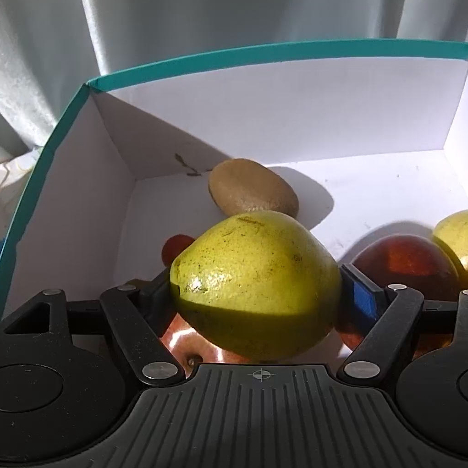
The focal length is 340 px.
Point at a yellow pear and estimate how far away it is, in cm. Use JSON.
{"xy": [258, 285], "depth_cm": 10.4}
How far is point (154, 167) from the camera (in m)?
0.280
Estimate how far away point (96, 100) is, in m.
0.221
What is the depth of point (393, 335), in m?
0.071
